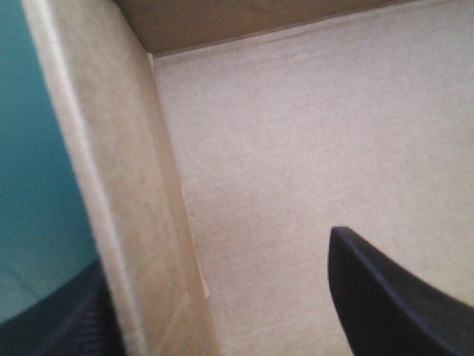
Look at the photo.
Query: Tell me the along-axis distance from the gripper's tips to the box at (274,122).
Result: 9.0 cm.
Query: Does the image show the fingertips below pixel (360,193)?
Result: Yes.
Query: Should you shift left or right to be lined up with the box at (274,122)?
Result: Right.
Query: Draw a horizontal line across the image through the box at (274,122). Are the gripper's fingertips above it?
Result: No.
